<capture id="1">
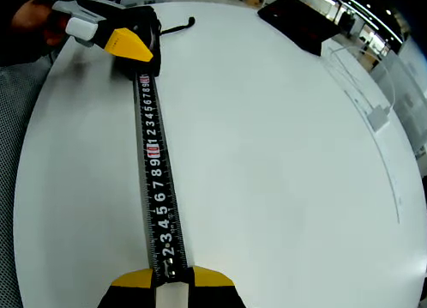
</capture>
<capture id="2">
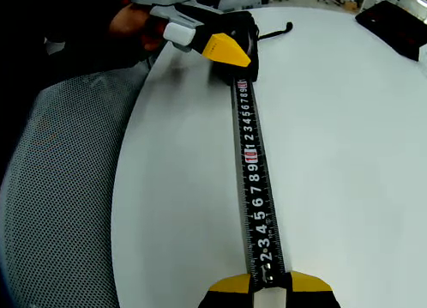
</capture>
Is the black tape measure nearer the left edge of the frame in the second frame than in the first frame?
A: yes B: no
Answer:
B
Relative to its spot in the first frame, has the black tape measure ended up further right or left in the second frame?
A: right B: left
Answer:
A
